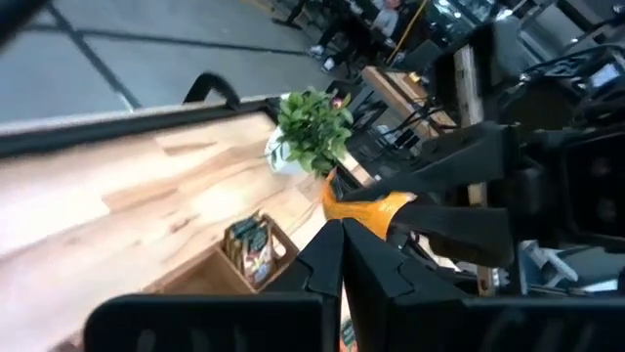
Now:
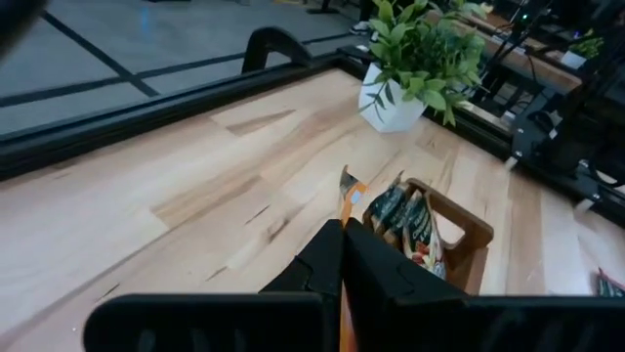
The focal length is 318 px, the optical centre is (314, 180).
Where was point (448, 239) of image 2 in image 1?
[279, 252]
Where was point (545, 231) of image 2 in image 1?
hidden
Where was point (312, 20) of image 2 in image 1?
[275, 29]
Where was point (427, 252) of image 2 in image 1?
[257, 256]
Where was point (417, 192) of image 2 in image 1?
[265, 223]
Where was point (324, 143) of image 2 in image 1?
[230, 173]
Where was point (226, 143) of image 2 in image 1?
[160, 160]
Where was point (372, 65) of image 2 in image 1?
[278, 127]
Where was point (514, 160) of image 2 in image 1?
hidden
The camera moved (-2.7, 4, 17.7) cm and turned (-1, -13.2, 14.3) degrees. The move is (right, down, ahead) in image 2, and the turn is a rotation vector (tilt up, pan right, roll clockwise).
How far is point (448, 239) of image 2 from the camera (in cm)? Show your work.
Same point in image 1: (279, 252)
Lens distortion: small
Corrected for the turn = (279, 252) rotated by (1, 13.2, -14.3) degrees = (370, 244)
Parallax in x = 370 - 448 = -78 px
Pixels from centre = 370 - 314 = 56 px
Depth = (focal length * move right - pixels from centre * move ahead) / parallax = (318 * (-2.7) - 56 * 17.7) / (-78) = (-858.6 - 991.2) / (-78) = -1849.8 / (-78) = 23.7 cm
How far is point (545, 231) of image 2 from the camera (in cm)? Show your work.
Same point in image 1: hidden, so can't triangulate
Estimated depth ~ 35.7 cm
